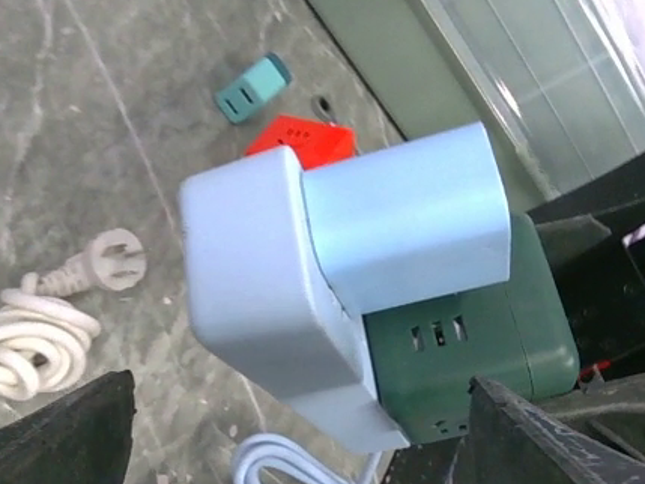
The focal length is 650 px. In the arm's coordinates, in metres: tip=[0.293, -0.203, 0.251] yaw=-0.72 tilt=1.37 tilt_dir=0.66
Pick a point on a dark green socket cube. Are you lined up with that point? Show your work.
Dark green socket cube: pixel (489, 331)
Spot straight below the gripper: (286, 392)
Error right in the picture ≈ 0.055 m
Error up in the picture ≈ 0.025 m
Picture right, in the arm's axes = (cos(yaw), sin(yaw)) = (cos(-0.72), sin(-0.72)) = (0.752, -0.659)
Picture up, in the arm's axes = (-sin(yaw), cos(yaw)) = (0.659, 0.752)
Move = error right · picture right + error up · picture up = 0.055 · (0.752, -0.659) + 0.025 · (0.659, 0.752) = (0.058, -0.017) m
New position = tip + move = (0.293, -0.203) + (0.058, -0.017) = (0.351, -0.220) m
Length of the move = √(0.058² + (-0.017)²) = 0.060 m
Lined up (within 0.02 m)? 0.060 ≥ 0.02, so no
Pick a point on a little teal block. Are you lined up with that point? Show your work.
Little teal block: pixel (254, 89)
Spot straight below the gripper: (286, 392)
Error right in the picture ≈ 0.116 m (measured parallel to the ground, though from here the point appears left of the landing spot)
Error up in the picture ≈ 0.289 m
Picture right, in the arm's axes = (cos(yaw), sin(yaw)) = (cos(-0.72), sin(-0.72)) = (0.752, -0.659)
Picture up, in the arm's axes = (-sin(yaw), cos(yaw)) = (0.659, 0.752)
Move = error right · picture right + error up · picture up = 0.116 · (0.752, -0.659) + 0.289 · (0.659, 0.752) = (0.278, 0.141) m
New position = tip + move = (0.293, -0.203) + (0.278, 0.141) = (0.571, -0.062) m
Length of the move = √(0.278² + 0.141²) = 0.312 m
Lined up (within 0.02 m)? 0.312 ≥ 0.02, so no
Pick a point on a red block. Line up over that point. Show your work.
Red block: pixel (320, 142)
Spot straight below the gripper: (286, 392)
Error right in the picture ≈ 0.153 m
Error up in the picture ≈ 0.246 m
Picture right, in the arm's axes = (cos(yaw), sin(yaw)) = (cos(-0.72), sin(-0.72)) = (0.752, -0.659)
Picture up, in the arm's axes = (-sin(yaw), cos(yaw)) = (0.659, 0.752)
Move = error right · picture right + error up · picture up = 0.153 · (0.752, -0.659) + 0.246 · (0.659, 0.752) = (0.277, 0.084) m
New position = tip + move = (0.293, -0.203) + (0.277, 0.084) = (0.570, -0.119) m
Length of the move = √(0.277² + 0.084²) = 0.289 m
Already lined up (within 0.02 m)? 0.289 ≥ 0.02, so no
